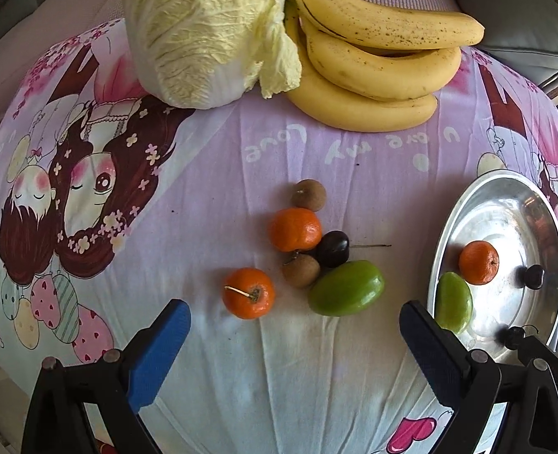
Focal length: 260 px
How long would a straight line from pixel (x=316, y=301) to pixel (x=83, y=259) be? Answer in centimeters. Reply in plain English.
The distance of pixel (x=316, y=301) from pixel (x=83, y=259) is about 21.9 cm.
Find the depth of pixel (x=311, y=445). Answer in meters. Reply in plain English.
The distance between the lens and pixel (x=311, y=445) is 0.167 m.
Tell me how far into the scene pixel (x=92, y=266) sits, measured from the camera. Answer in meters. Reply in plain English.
From the viewpoint of this photo, pixel (x=92, y=266) is 0.191 m away.
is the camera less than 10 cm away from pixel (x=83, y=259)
no
